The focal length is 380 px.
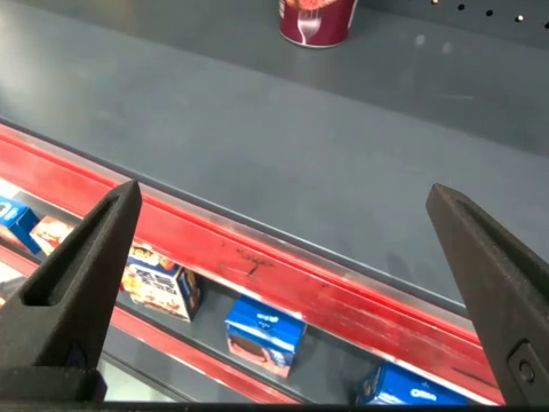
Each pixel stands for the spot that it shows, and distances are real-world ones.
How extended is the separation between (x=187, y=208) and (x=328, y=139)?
0.128 metres

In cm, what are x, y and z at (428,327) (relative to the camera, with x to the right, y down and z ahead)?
(10.1, 8.1, 25.2)

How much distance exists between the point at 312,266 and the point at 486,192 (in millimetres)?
147

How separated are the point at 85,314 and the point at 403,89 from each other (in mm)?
341

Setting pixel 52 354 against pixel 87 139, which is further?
pixel 87 139

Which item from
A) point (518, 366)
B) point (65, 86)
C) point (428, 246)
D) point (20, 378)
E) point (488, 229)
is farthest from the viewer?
point (65, 86)

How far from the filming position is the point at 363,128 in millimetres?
318

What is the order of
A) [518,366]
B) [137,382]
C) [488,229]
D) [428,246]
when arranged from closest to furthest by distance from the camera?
[518,366], [488,229], [428,246], [137,382]

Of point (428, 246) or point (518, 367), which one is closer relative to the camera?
point (518, 367)

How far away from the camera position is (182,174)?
0.894 ft

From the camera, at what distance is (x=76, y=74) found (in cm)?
32.8

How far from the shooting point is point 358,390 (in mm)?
573

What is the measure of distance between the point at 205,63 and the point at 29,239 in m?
0.498

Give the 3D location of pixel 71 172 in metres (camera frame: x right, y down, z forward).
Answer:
(-0.159, -0.027, 0.285)

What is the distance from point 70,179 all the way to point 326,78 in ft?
0.790

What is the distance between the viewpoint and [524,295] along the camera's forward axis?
82mm

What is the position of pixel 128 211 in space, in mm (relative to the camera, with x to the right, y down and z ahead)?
(-43, 1, 110)

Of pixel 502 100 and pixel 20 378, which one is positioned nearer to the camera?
pixel 20 378

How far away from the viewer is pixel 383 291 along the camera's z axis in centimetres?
24.6

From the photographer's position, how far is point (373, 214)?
0.881 ft

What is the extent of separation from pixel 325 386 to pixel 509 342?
555 mm

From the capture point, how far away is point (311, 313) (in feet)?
0.931

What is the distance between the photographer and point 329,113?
32.5 centimetres
